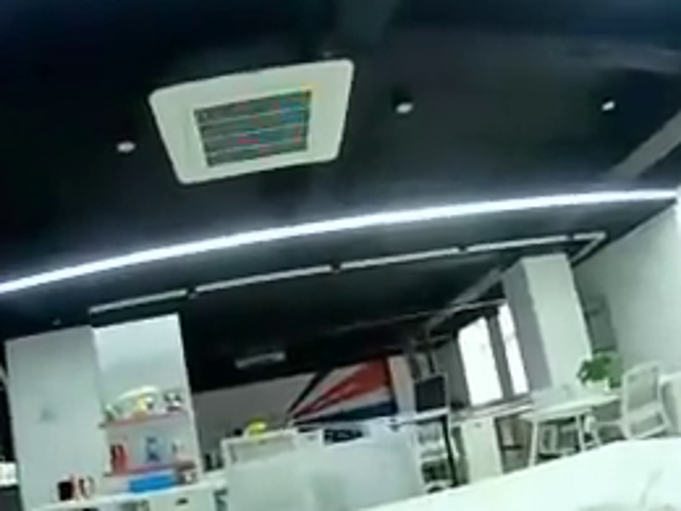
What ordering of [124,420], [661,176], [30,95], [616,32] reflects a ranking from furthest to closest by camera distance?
1. [661,176]
2. [124,420]
3. [616,32]
4. [30,95]

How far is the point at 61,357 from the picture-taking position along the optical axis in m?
5.122

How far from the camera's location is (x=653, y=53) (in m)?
3.030

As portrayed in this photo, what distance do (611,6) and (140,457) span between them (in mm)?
4362

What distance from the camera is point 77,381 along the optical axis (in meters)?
5.044

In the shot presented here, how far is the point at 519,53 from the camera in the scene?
2918 mm

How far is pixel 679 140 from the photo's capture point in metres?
4.186

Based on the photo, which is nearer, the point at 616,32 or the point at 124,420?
the point at 616,32

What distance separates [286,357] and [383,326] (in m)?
1.097

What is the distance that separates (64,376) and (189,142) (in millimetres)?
3561

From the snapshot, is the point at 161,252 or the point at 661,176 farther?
the point at 661,176

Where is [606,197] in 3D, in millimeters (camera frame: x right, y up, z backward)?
(2572, 627, -4929)

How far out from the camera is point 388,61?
110.68 inches

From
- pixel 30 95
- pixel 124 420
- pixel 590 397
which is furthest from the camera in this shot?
pixel 590 397

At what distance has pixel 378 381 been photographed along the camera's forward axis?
5639 millimetres

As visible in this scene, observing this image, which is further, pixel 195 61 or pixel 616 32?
pixel 616 32

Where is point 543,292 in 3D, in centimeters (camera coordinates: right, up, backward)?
(236.9, -36.7, -615.9)

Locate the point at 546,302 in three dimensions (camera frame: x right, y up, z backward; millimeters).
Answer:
(2384, -482, -6098)

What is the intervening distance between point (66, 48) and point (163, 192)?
4.681ft

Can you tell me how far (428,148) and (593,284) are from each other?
3.928m

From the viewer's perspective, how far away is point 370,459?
1286 millimetres

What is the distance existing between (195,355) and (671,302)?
206.42 inches

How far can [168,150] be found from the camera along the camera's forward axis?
9.019 ft
